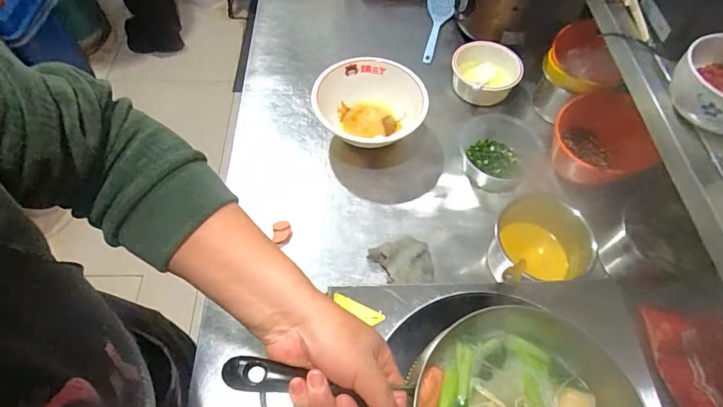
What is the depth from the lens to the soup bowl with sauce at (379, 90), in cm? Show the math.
Opposite edges: (310, 102), (429, 102)
True size across the line of sight: about 21.6 cm
Size in the image = 429 - 310 = 119 px
Focal length: about 420 px
Depth = focal length * true size / size in the image = 420 * 21.6 / 119 = 76.2 cm
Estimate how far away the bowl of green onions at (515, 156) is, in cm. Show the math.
Opposite edges: (459, 145), (540, 146)
True size across the line of sight: about 14.6 cm
Size in the image = sqrt((540 - 459)^2 + (146 - 145)^2) = 81 px
Depth = focal length * true size / size in the image = 420 * 14.6 / 81 = 75.7 cm
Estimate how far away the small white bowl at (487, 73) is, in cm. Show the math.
Opposite edges: (452, 72), (523, 72)
True size across the line of sight: about 14.4 cm
Size in the image = 523 - 452 = 71 px
Depth = focal length * true size / size in the image = 420 * 14.4 / 71 = 85.2 cm
